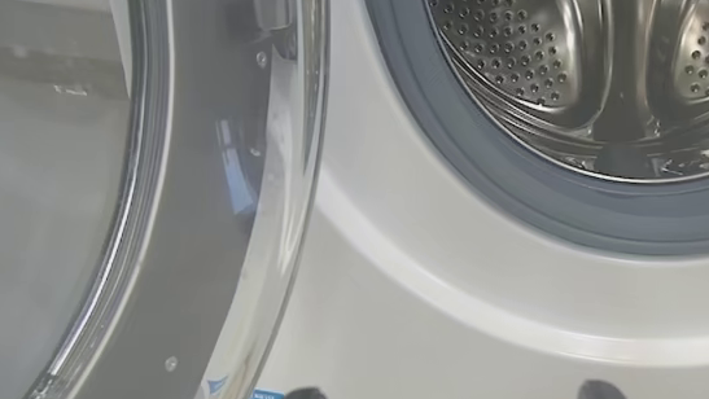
Measured from the camera, the spot at pixel (515, 297) is 16 inches away.
Measured from the camera, the spot at pixel (621, 206) is 14 inches away.
Seen from the camera, the spot at pixel (545, 250) lies at a depth of 15 inches.
